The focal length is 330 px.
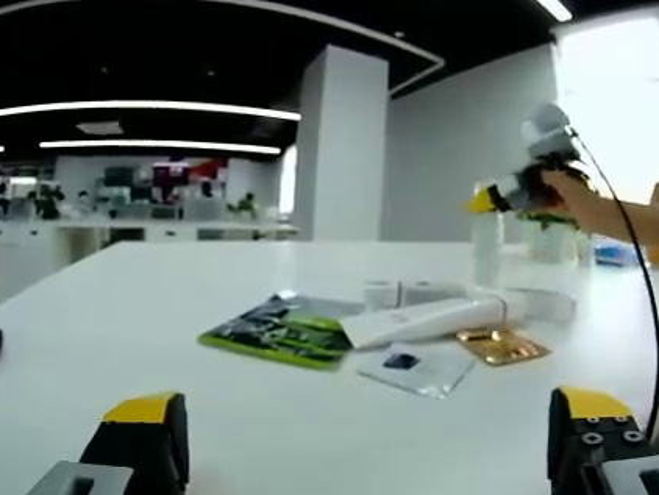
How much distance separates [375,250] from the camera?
40.12 inches

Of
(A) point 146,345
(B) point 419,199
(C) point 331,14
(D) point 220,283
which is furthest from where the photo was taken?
(B) point 419,199

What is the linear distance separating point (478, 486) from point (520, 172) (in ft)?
1.26

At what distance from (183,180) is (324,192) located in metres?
2.87

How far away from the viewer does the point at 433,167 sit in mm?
3540

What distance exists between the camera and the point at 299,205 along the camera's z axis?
10.773ft

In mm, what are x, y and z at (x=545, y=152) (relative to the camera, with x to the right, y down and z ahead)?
(274, -123, 345)

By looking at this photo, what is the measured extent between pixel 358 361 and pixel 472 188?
3186 mm

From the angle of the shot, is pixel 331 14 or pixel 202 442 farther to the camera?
pixel 331 14

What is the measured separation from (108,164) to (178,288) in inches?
221.06

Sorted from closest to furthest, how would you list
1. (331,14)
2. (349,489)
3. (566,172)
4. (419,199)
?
(349,489) < (566,172) < (331,14) < (419,199)

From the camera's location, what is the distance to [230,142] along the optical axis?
518.1 cm

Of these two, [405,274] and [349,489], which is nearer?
[349,489]

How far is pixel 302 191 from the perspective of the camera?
323.2cm

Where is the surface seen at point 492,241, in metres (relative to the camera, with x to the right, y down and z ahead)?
(0.236, -0.009, 0.441)

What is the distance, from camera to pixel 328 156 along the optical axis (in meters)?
3.00

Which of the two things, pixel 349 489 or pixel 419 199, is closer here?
pixel 349 489

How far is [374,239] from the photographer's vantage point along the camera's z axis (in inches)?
129.46

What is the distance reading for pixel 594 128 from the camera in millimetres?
1826

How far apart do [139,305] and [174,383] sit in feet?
0.60

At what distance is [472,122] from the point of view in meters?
2.97

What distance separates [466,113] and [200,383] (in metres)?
3.56

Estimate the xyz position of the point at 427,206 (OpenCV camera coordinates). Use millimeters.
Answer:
(1105, -462, 3635)
